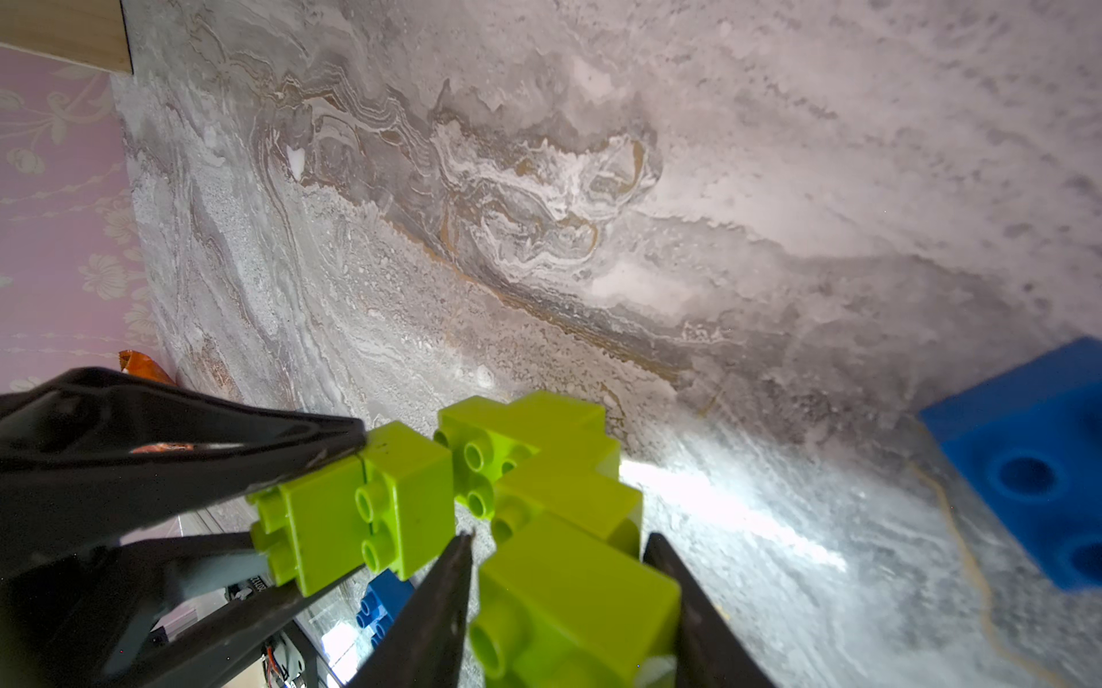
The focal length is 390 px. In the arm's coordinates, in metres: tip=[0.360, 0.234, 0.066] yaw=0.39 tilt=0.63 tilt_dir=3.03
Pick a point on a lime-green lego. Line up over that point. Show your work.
Lime-green lego: pixel (579, 612)
Going straight down, the gripper lands at: (636, 462)
Error right in the image ≈ 0.019 m (measured parallel to the ground, though from here the point appears left of the landing spot)
Error up in the image ≈ 0.012 m (measured parallel to the ground, though from here the point appears below the landing spot)
Image right, in the arm's axes = (cos(yaw), sin(yaw)) = (cos(0.39), sin(0.39)) = (0.925, 0.380)
Image up, in the arm's axes = (-sin(yaw), cos(yaw)) = (-0.380, 0.925)
Move = error right * image right + error up * image up = 0.019 * (0.925, 0.380) + 0.012 * (-0.380, 0.925) = (0.013, 0.018) m
Goal = tip + move = (0.360, 0.234) + (0.013, 0.018) = (0.373, 0.252) m
Length of the move = sqrt(0.013^2 + 0.018^2) = 0.022 m
Lined up already (within 0.02 m)? 0.022 >= 0.02, so no
